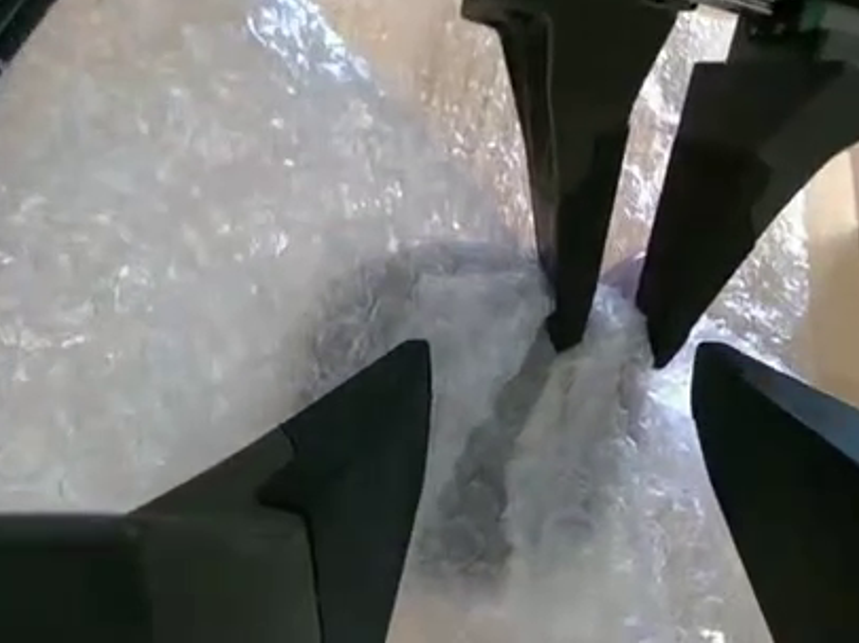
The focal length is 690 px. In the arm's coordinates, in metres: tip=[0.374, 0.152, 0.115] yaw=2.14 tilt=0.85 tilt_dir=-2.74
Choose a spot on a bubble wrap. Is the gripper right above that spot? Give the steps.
Bubble wrap: pixel (589, 354)
Spot straight below the gripper: (479, 498)
Offset right in the image ≈ 0.011 m
Offset up in the image ≈ 0.018 m
Image right, in the arm's axes = (cos(yaw), sin(yaw)) = (cos(2.14), sin(2.14)) = (-0.539, 0.842)
Image up, in the arm's axes = (-sin(yaw), cos(yaw)) = (-0.842, -0.539)
Move = offset right × image right + offset up × image up = 0.011 × (-0.539, 0.842) + 0.018 × (-0.842, -0.539) = (-0.021, 0.000) m
Goal = tip + move = (0.374, 0.152) + (-0.021, 0.000) = (0.353, 0.152) m
Distance to move = √((-0.021)² + 0.000²) = 0.021 m
Lined up (within 0.02 m)? 0.021 ≥ 0.02, so no
